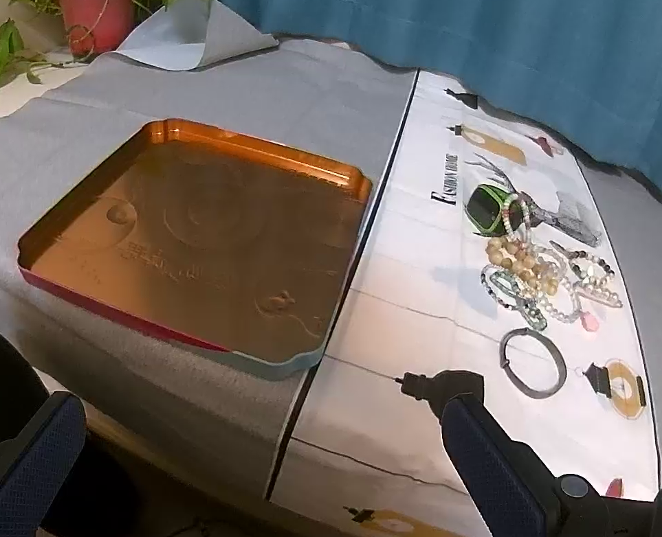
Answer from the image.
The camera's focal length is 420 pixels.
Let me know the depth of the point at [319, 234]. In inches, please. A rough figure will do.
Its depth is about 14 in.
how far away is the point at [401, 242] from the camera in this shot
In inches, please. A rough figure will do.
Roughly 15 in.
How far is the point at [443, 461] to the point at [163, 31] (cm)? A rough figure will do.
The distance is about 74 cm.
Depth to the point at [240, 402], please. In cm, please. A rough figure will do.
The point at [240, 402] sits about 25 cm away.
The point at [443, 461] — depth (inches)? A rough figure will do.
Approximately 9 in.
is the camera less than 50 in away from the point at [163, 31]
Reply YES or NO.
YES
